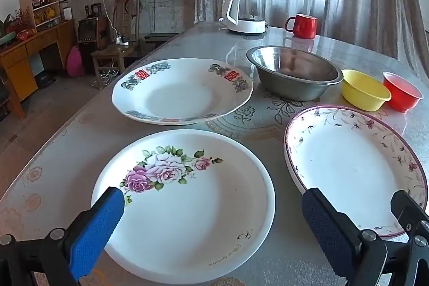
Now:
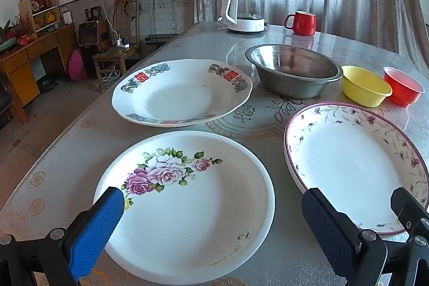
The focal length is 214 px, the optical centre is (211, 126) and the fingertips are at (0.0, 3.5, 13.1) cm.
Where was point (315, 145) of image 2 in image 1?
[314, 146]
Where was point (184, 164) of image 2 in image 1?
[183, 162]
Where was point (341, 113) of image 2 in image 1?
[340, 116]
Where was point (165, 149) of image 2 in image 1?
[164, 147]
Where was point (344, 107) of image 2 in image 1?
[344, 110]
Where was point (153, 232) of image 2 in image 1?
[151, 230]
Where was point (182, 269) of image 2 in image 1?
[180, 268]
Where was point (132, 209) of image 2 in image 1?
[131, 206]
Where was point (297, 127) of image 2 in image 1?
[297, 129]
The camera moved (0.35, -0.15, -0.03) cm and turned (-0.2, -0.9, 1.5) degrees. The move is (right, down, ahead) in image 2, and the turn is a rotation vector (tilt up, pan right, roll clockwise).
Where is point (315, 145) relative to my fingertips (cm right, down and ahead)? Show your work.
In image 1: (314, 146)
Lens distortion: too large to triangulate
Depth by eye ≈ 22.9 cm
Right of the camera ≈ 12.1 cm
Down from the camera ≈ 2.2 cm
Offset = (right, down, depth) - fingertips = (12.1, 2.2, 22.9) - (0.0, 3.5, 13.1) = (12.1, -1.3, 9.8) cm
Would closing now pinch that exact spot? no
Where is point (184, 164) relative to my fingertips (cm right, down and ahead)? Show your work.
In image 1: (183, 162)
Lens distortion: small
Without the rotation = (183, 162) rotated by (0.2, 0.9, -1.5) degrees = (187, 162)
Shift in x = 187 - 184 = 3 px, too small to triangulate
Depth by eye ≈ 20.8 cm
Right of the camera = (x - centre x) * depth / focal length = (184 - 211) * 20.8 / 214 = -2.6 cm
Down from the camera = (y - centre y) * depth / focal length = (164 - 126) * 20.8 / 214 = 3.7 cm
Offset = (right, down, depth) - fingertips = (-2.6, 3.7, 20.8) - (0.0, 3.5, 13.1) = (-2.6, 0.2, 7.7) cm
Would closing now pinch that exact spot? no
